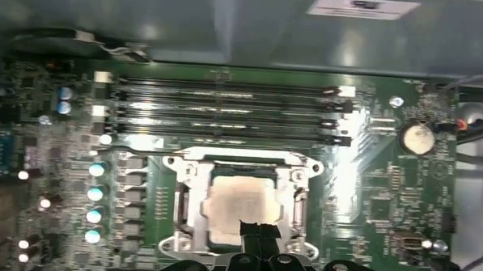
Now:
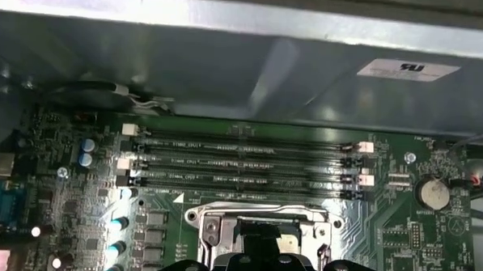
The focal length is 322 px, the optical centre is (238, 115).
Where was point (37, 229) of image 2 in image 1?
[24, 173]
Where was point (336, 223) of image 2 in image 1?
[314, 167]
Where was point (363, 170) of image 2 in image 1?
[345, 114]
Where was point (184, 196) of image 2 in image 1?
[162, 142]
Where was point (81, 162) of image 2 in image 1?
[59, 110]
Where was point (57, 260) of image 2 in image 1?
[46, 201]
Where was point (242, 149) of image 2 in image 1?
[219, 94]
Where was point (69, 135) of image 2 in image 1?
[47, 83]
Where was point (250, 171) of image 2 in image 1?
[228, 117]
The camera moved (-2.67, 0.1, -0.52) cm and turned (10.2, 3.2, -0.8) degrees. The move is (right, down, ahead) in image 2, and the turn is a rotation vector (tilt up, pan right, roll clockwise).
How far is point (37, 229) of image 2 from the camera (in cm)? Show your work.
In image 1: (24, 173)
Lens distortion: small
Without the rotation = (24, 173) rotated by (-10.2, -3.2, 0.8) degrees = (-16, 235)
Shift in x = -16 - 37 = -53 px
Pixels from centre = -16 - 238 = -254 px
Depth = (focal length × move right - pixels from centre × move ahead) / shift = (322 × (-2.67) - (-254) × (-0.52)) / (-53) = (-859.74 - 132.08) / (-53) = -991.82 / (-53) = 18.7 cm
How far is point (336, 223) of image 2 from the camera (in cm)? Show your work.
In image 1: (314, 167)
Lens distortion: small
Without the rotation = (314, 167) rotated by (-10.2, -3.2, 0.8) degrees = (297, 228)
Shift in x = 297 - 336 = -39 px
Pixels from centre = 297 - 238 = 59 px
Depth = (focal length × move right - pixels from centre × move ahead) / shift = (322 × (-2.67) - 59 × (-0.52)) / (-39) = (-859.74 - (-30.68)) / (-39) = -829.06 / (-39) = 21.3 cm
